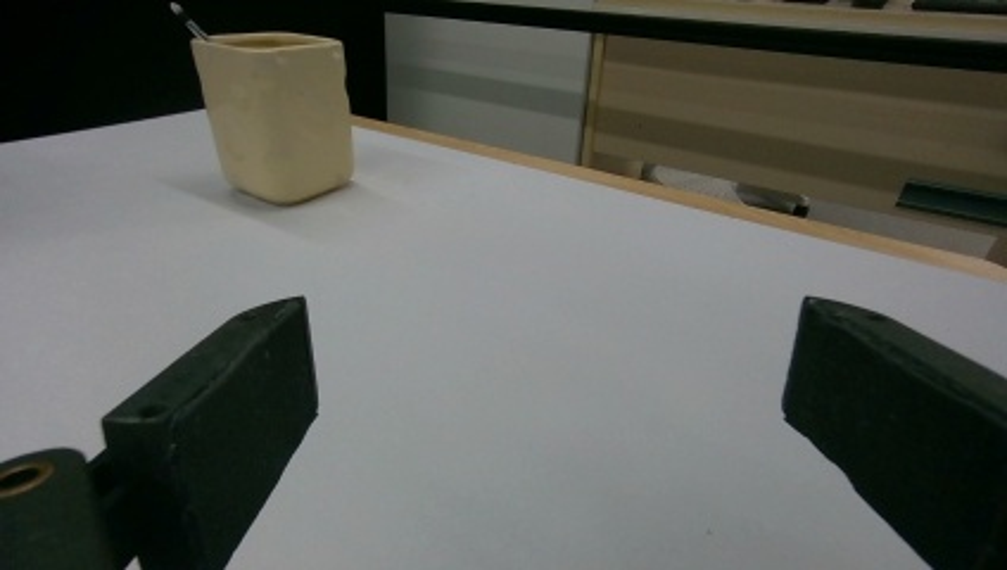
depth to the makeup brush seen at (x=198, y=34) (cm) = 35.2
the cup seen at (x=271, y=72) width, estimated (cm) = 9.5
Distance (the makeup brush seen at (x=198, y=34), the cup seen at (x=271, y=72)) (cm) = 7.2
